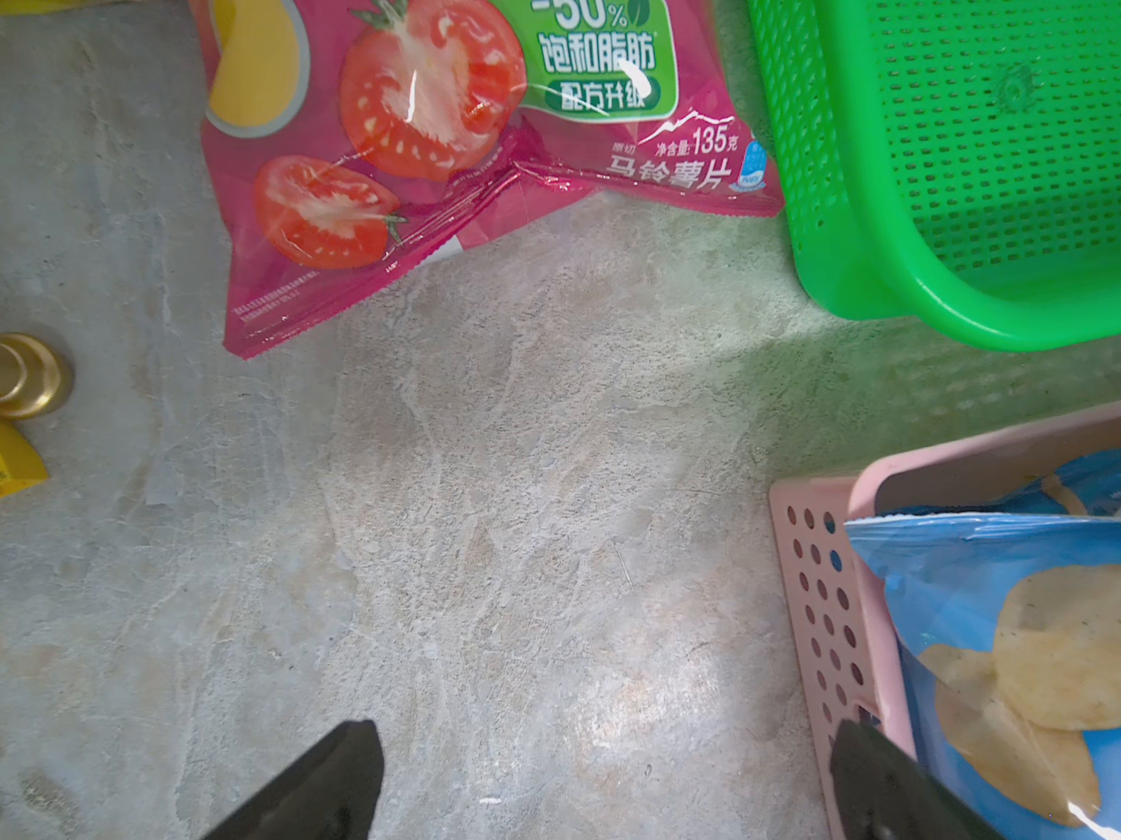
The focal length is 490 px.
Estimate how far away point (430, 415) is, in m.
0.220
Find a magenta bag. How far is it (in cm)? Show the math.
Location: (405, 126)
Edges: (212, 179), (740, 121)
Span in pixels = sqrt((740 - 212)**2 + (179 - 121)**2) = 531 px
Actual span ~ 16.5 cm
Depth = focal length * actual span / span in pixels = 490 * 16.5 / 531 = 15.2 cm
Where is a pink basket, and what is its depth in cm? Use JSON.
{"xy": [811, 559], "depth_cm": 21.3}
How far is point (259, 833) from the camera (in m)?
0.065
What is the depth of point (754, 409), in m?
0.248
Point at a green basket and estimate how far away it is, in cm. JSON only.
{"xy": [1055, 172], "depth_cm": 28.4}
